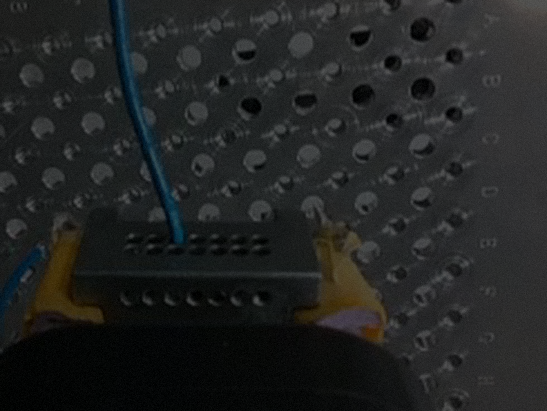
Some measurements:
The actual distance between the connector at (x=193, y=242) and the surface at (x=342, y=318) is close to 30 millimeters.
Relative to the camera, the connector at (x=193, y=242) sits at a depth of 123 millimeters.
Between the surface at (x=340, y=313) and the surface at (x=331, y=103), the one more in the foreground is the surface at (x=340, y=313).
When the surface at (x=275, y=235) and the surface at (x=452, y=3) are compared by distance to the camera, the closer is the surface at (x=275, y=235).
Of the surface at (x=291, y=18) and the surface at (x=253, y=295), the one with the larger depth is the surface at (x=291, y=18).
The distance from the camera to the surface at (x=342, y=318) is 117 millimeters.
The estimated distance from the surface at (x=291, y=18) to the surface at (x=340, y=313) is 164 millimeters.
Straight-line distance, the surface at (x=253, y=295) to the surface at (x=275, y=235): 14 millimeters.
